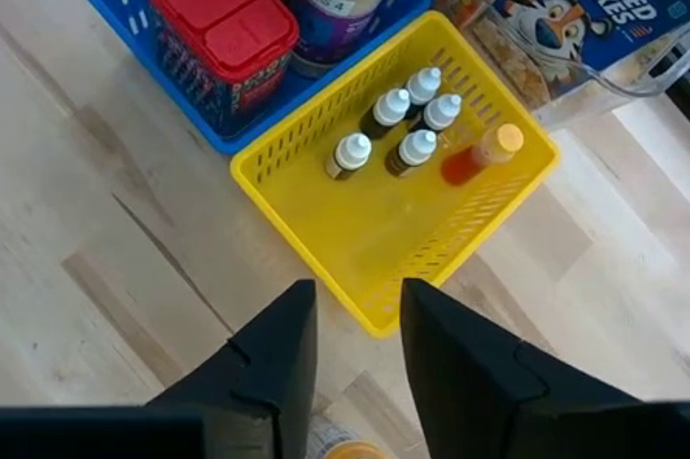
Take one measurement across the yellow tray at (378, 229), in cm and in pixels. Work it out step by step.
Actual span: about 11.2 cm
Edge pixels: (328, 85), (472, 250)
Span in the image = sqrt((472 - 328)^2 + (250 - 85)^2) = 219 px
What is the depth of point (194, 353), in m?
0.27
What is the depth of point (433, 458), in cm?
8.8
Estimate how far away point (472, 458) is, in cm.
7.1
